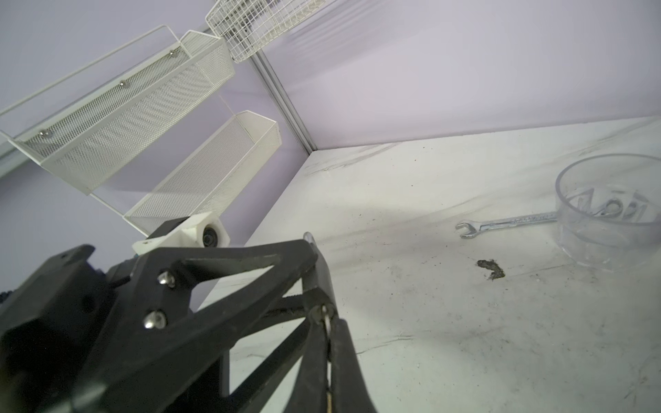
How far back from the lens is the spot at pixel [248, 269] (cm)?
about 11.2 centimetres

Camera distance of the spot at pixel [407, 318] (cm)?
about 30.7 centimetres

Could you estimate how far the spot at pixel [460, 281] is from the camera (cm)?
about 30.4 centimetres

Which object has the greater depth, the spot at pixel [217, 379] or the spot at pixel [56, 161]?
the spot at pixel [56, 161]

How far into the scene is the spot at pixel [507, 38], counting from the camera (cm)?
about 36.1 centimetres

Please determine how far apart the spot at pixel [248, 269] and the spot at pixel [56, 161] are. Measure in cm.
about 36.0 centimetres

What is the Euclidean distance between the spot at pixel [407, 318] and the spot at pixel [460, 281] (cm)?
about 8.4 centimetres

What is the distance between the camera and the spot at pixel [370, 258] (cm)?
about 39.5 centimetres

